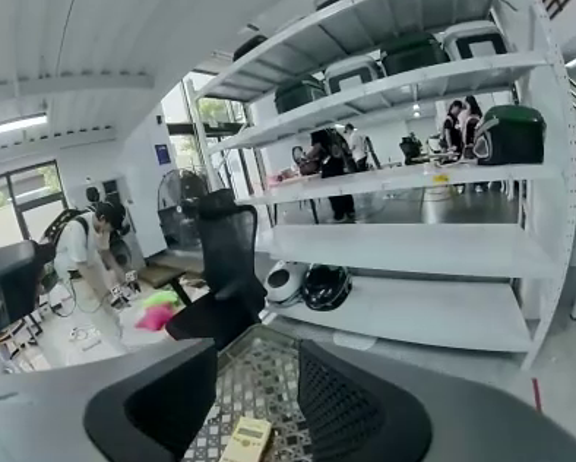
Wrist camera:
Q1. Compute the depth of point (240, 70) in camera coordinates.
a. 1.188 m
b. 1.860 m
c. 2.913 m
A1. a

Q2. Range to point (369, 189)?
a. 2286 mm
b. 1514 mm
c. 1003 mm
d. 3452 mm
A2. c

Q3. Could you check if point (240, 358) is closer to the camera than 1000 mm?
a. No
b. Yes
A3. b

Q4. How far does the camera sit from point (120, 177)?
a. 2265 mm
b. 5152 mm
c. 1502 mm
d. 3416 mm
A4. d

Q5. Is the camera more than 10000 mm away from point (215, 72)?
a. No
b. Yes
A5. a

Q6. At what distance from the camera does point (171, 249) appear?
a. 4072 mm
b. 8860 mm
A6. a

